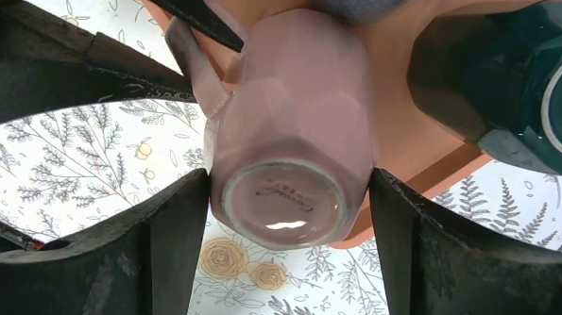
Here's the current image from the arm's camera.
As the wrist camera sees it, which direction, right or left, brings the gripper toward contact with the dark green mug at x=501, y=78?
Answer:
right
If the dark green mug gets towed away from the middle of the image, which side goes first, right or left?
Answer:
right
